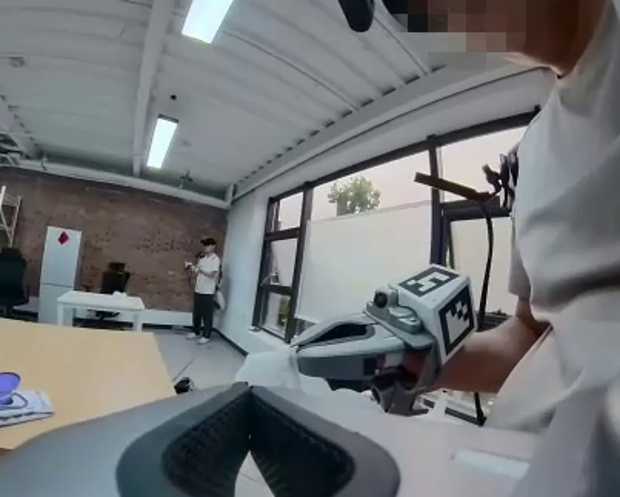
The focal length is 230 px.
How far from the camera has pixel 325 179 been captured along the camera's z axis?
3.22 meters

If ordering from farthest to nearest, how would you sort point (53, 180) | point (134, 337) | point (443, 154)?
point (53, 180)
point (443, 154)
point (134, 337)

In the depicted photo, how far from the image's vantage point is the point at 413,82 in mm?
1841

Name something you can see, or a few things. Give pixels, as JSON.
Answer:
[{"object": "pack", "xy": [5, 408]}]

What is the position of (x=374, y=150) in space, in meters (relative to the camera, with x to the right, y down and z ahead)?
(0.716, -1.048, 2.490)

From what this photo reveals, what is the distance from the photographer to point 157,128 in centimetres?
191.1

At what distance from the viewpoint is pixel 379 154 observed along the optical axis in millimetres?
2586

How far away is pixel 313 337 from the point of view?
22.7 cm

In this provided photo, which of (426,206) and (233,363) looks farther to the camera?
(233,363)

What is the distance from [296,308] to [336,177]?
1.82 meters

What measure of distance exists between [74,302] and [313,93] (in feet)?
9.82

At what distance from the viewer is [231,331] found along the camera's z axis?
3733mm

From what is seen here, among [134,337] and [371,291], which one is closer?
[134,337]

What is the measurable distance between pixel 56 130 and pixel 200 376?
160.77 inches

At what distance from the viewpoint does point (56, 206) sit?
2491 mm

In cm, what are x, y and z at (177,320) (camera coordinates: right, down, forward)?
(-250.8, 139.5, 383.1)

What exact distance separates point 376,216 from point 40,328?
2933mm

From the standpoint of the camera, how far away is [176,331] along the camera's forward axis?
3.62 m
